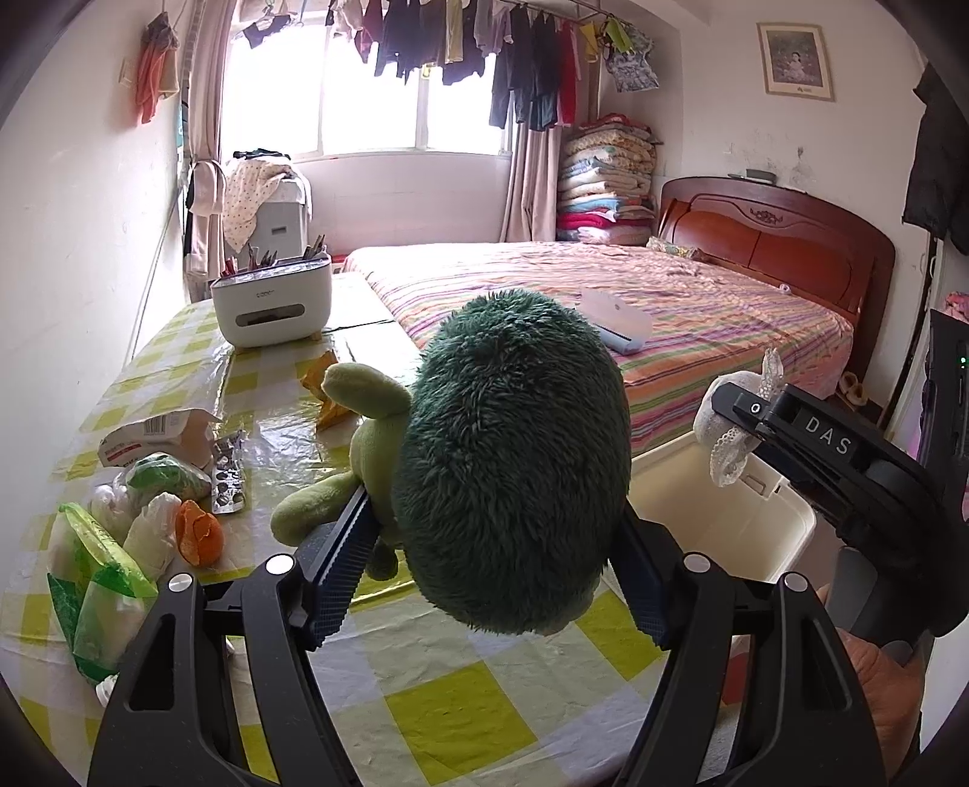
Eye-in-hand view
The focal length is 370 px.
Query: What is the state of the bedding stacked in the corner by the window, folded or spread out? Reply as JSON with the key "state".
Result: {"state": "folded"}
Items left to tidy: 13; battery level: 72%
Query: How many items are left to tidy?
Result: There are 13 items left to tidy.
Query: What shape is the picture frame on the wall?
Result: Rectangular
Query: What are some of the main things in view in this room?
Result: There is a bed, a table with a checked cloth, a green plush toy, plastic bags, hanging clothes, a stack of folded bedding and a framed picture.
Query: How wide is the dark green plush toy seen at 511,461, for grasping purposes? I need it in inches.
Result: 2.3 in.
